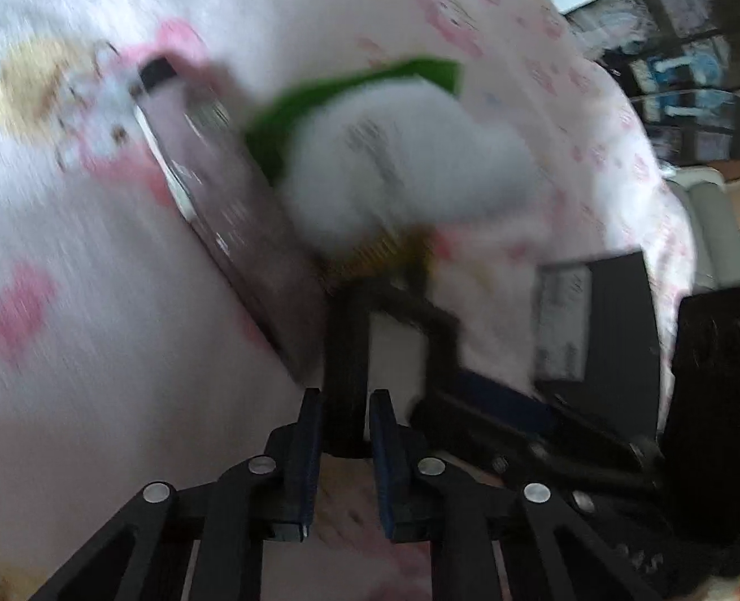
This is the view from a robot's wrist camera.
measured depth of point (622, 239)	641mm
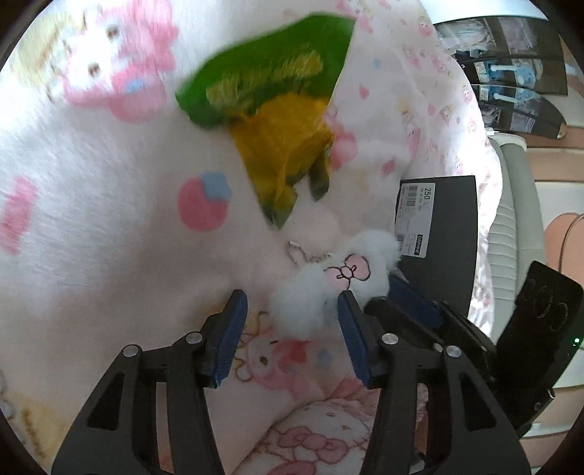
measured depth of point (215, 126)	97mm
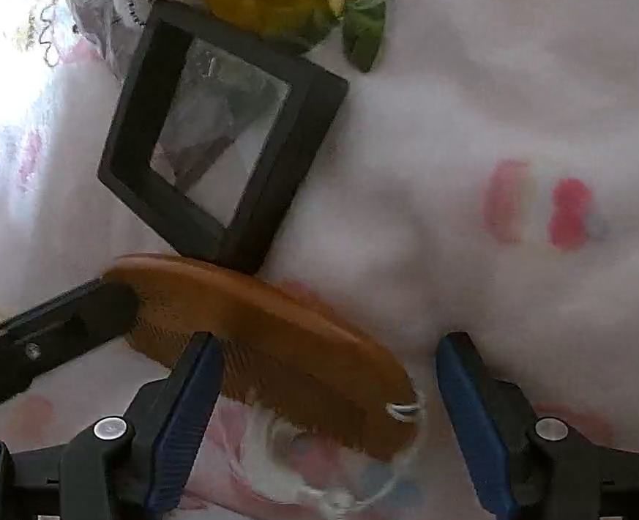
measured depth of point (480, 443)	81mm
